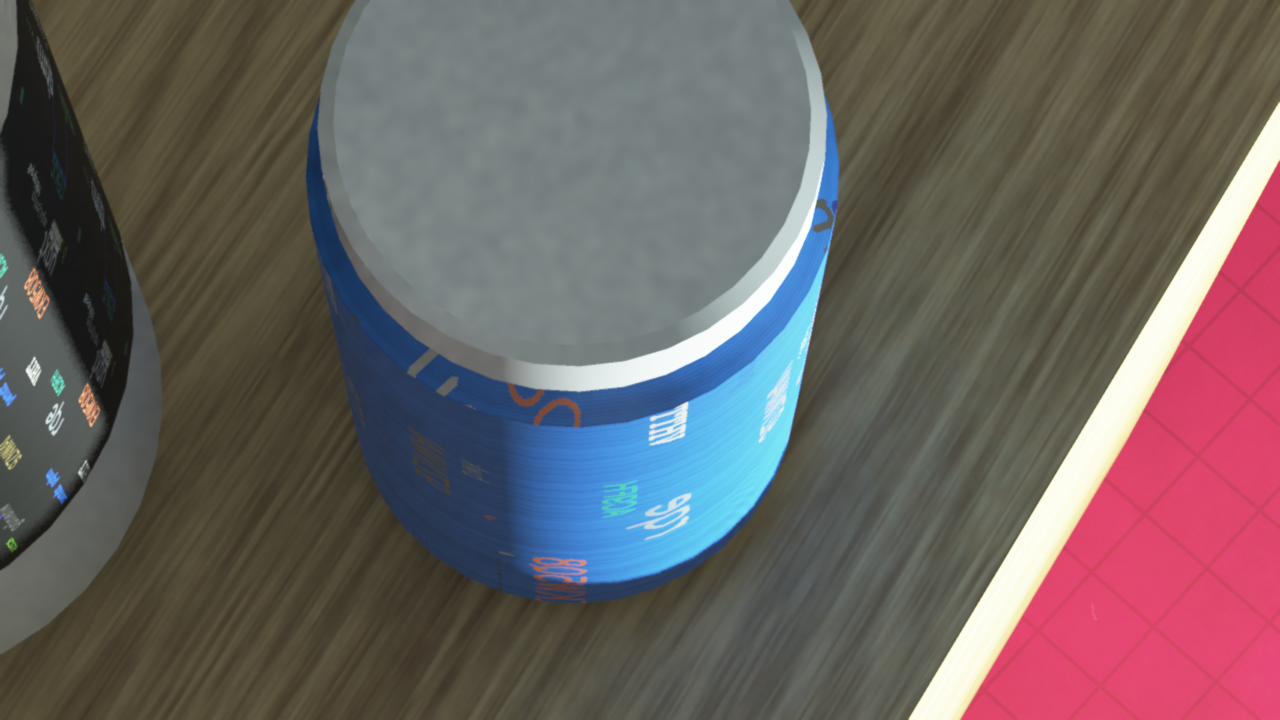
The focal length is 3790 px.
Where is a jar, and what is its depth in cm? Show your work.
Location: (572, 273)
Opposite edges: (328, 301), (817, 301)
Apparent size = 817 - 328 = 489 px
Actual size ≈ 6.2 cm
Depth = focal length · actual size / apparent size = 3790 · 6.2 / 489 = 48.1 cm
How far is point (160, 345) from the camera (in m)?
0.579
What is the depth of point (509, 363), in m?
0.452
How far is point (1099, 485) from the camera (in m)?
1.142
